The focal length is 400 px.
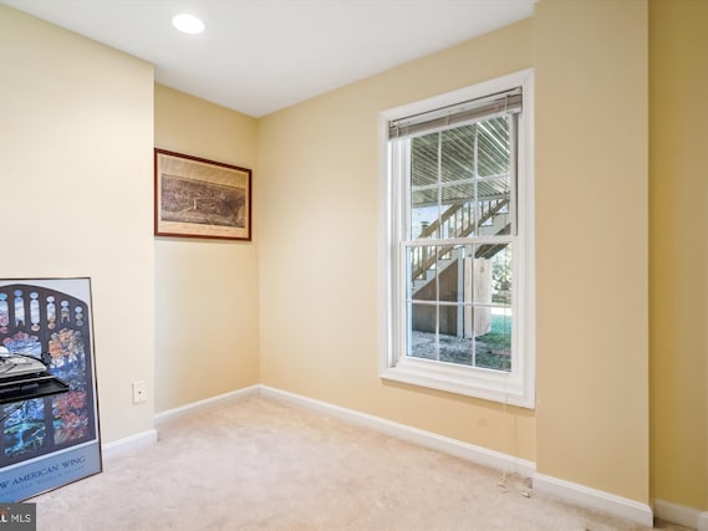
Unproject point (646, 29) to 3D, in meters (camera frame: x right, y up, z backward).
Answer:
(1.35, 1.09, -1.88)

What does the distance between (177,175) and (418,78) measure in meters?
1.95

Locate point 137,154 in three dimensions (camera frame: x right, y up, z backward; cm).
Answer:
(-143, 73, -266)

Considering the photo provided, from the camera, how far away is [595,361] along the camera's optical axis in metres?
2.03

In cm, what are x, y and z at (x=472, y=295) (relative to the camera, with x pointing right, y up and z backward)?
(77, -19, -264)

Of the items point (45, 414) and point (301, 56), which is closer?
point (45, 414)

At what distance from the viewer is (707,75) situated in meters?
1.84

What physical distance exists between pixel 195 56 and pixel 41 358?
206cm

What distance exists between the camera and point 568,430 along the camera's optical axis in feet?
6.90

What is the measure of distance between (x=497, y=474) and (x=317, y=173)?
8.12 feet

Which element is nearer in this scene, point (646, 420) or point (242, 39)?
point (646, 420)

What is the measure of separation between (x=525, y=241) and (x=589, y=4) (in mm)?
1219

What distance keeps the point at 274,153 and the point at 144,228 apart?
1414 mm

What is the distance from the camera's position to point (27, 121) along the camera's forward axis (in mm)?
2201

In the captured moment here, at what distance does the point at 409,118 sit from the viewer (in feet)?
9.34

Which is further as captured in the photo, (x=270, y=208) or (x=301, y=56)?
(x=270, y=208)

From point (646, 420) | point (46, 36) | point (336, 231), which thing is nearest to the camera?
point (646, 420)

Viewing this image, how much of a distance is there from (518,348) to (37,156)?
9.75 ft

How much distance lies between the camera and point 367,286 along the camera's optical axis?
120 inches

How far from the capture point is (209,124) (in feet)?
11.2

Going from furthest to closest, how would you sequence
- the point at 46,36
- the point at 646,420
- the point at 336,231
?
the point at 336,231, the point at 46,36, the point at 646,420

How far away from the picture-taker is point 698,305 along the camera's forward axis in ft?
6.10

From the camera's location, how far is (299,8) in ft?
7.18
